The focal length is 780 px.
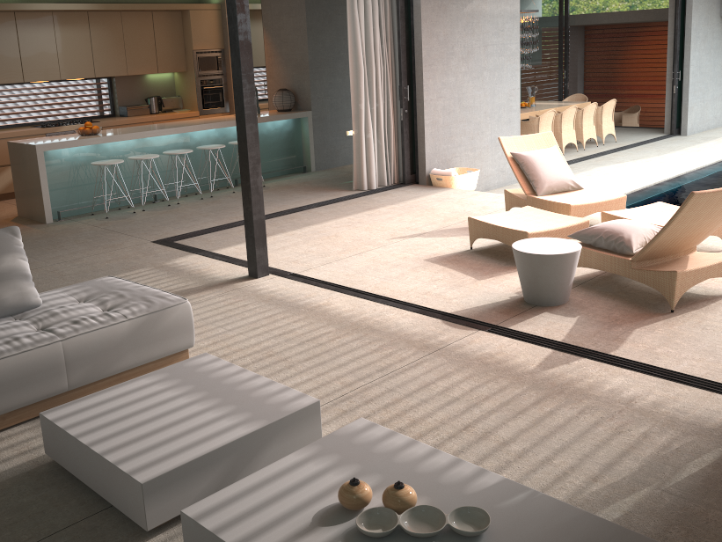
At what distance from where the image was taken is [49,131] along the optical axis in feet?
34.9

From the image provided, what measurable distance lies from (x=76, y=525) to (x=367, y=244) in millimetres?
4491

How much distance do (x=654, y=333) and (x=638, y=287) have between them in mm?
940

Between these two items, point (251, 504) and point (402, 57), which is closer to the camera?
point (251, 504)

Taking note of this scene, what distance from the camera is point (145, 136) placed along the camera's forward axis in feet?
31.1

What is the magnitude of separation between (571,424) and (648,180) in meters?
8.41

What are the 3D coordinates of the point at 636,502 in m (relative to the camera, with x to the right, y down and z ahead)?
(1.08, 0.90, 3.11)

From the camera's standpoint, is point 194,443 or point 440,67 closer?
point 194,443

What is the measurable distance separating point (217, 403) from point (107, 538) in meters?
0.74

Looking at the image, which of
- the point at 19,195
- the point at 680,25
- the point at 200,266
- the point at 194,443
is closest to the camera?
the point at 194,443

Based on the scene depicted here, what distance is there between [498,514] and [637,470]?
978 mm

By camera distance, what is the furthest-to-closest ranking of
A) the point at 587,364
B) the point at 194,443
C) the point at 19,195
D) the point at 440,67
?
1. the point at 440,67
2. the point at 19,195
3. the point at 587,364
4. the point at 194,443

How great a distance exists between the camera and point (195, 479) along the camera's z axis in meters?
3.12

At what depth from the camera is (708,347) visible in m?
4.58

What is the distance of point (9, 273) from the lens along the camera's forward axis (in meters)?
4.42

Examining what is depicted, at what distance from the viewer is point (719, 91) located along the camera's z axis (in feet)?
54.5

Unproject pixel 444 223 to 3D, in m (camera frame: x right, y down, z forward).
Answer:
(0.86, -0.49, 7.97)

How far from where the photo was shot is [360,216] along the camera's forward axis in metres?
8.49

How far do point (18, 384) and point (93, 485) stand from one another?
0.93 m

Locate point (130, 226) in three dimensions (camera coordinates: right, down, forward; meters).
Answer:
(-2.51, -0.49, 8.44)

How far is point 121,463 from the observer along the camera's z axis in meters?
3.09

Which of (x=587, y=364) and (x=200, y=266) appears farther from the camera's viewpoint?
(x=200, y=266)

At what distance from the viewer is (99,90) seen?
38.9ft
